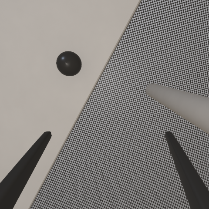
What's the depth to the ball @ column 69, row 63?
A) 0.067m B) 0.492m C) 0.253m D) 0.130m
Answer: C
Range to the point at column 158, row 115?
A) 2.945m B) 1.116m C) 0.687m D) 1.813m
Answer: B
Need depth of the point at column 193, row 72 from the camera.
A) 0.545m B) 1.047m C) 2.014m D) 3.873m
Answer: B
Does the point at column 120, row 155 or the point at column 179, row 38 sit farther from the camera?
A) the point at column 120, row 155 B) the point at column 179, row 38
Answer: A
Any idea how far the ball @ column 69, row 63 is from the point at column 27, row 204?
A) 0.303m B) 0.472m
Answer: A
